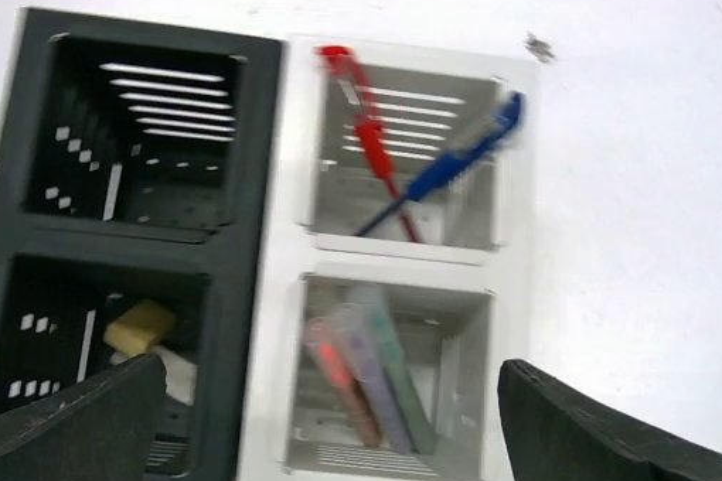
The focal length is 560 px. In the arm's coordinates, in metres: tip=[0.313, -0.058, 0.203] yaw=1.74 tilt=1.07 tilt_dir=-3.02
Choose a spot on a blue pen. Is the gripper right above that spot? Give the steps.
Blue pen: at (453, 161)
Spot straight below the gripper: (312, 387)
Gap right in the picture ~ 0.055 m
Gap up in the picture ~ 0.091 m
Picture right, in the arm's axes = (cos(yaw), sin(yaw)) = (cos(1.74), sin(1.74)) = (-0.168, 0.986)
Picture up, in the arm's axes = (-sin(yaw), cos(yaw)) = (-0.986, -0.168)
Move = gap right * picture right + gap up * picture up = 0.055 * (-0.168, 0.986) + 0.091 * (-0.986, -0.168) = (-0.099, 0.039) m
Target = tip + move = (0.313, -0.058) + (-0.099, 0.039) = (0.214, -0.019) m
Distance to move = sqrt((-0.099)**2 + 0.039**2) = 0.106 m
Lined up (within 0.02 m)? 0.106 >= 0.02, so no
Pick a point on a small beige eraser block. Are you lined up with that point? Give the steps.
Small beige eraser block: at (147, 323)
Spot straight below the gripper: (312, 387)
Gap right in the picture ~ -0.087 m
Gap up in the picture ~ 0.032 m
Picture right, in the arm's axes = (cos(yaw), sin(yaw)) = (cos(1.74), sin(1.74)) = (-0.168, 0.986)
Picture up, in the arm's axes = (-sin(yaw), cos(yaw)) = (-0.986, -0.168)
Move = gap right * picture right + gap up * picture up = -0.087 * (-0.168, 0.986) + 0.032 * (-0.986, -0.168) = (-0.017, -0.091) m
Target = tip + move = (0.313, -0.058) + (-0.017, -0.091) = (0.296, -0.149) m
Distance to move = sqrt((-0.017)**2 + (-0.091)**2) = 0.093 m
Lined up (within 0.02 m)? 0.093 >= 0.02, so no
